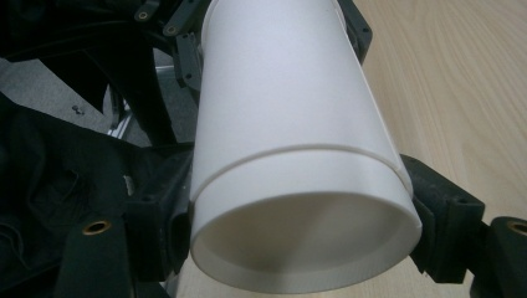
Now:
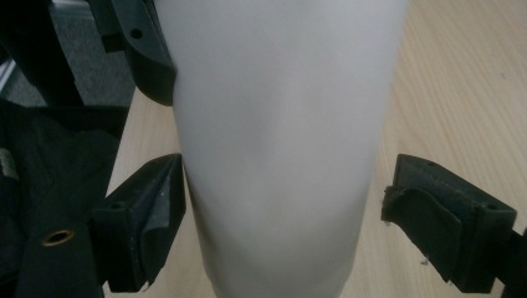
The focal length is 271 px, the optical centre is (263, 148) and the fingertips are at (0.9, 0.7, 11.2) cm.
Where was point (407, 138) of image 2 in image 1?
[472, 140]
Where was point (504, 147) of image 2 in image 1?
out of view
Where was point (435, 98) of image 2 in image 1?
[506, 98]
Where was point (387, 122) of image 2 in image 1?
[448, 126]
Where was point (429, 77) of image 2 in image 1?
[497, 78]
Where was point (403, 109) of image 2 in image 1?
[466, 113]
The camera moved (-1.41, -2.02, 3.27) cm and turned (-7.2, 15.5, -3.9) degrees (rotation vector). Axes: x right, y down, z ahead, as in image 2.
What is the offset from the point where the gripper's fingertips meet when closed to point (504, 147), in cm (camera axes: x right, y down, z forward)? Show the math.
Same point in image 1: out of view, so can't triangulate
Depth ≈ 25.6 cm
Right of the camera ≈ 23.0 cm
Down from the camera ≈ -0.2 cm
From the fingertips = (right, down, depth) - fingertips = (23.0, -0.2, 25.6) - (0.9, 0.7, 11.2) = (22.1, -0.9, 14.4) cm
Would closing now pinch that exact spot? no
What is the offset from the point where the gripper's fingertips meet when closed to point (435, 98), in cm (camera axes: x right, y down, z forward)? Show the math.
Same point in image 1: (506, 98)
Lens distortion: small
Without the rotation = (506, 98) rotated by (7.2, -15.5, 3.9) degrees = (405, 86)
Shift in x = 405 - 435 = -30 px
Pixels from centre = 405 - 263 = 142 px
Depth = (focal length * move right - pixels from centre * move ahead) / shift = (271 * (-1.41) - 142 * 3.27) / (-30) = (-382.11 - 464.34) / (-30) = -846.45 / (-30) = 28.2 cm
Right of the camera ≈ 18.1 cm
Down from the camera ≈ -5.3 cm
From the fingertips = (right, down, depth) - fingertips = (18.1, -5.3, 28.2) - (0.9, 0.7, 11.2) = (17.2, -6.0, 17.0) cm
Would closing now pinch that exact spot? no
